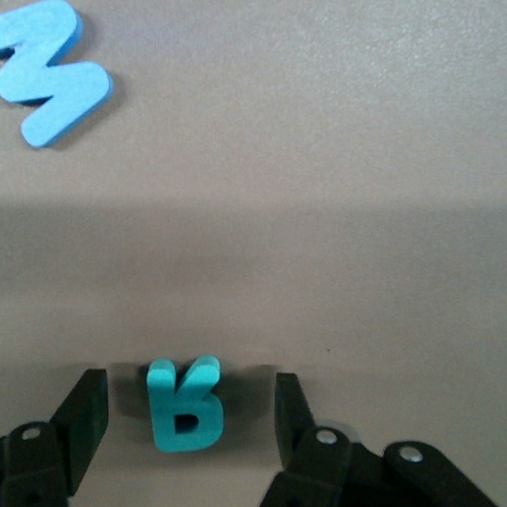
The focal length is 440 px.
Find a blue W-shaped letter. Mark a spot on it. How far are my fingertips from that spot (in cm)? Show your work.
Where the fingertips would meet: pixel (190, 405), depth: about 16.4 cm
Blue W-shaped letter: pixel (36, 34), depth: about 12.6 cm
Forward = object depth - fingertip depth = 12.6 - 16.4 = -3.8 cm
Right of the fingertips: about -4.2 cm
Down from the fingertips: about -12.1 cm
Straight-line distance = sqrt(forward^2 + right^2 + down^2) = sqrt((-3.8)^2 + (-4.2)^2 + (-12.1)^2) = 13.4 cm
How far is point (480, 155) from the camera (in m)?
0.144
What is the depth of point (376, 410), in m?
0.165
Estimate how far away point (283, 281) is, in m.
0.153
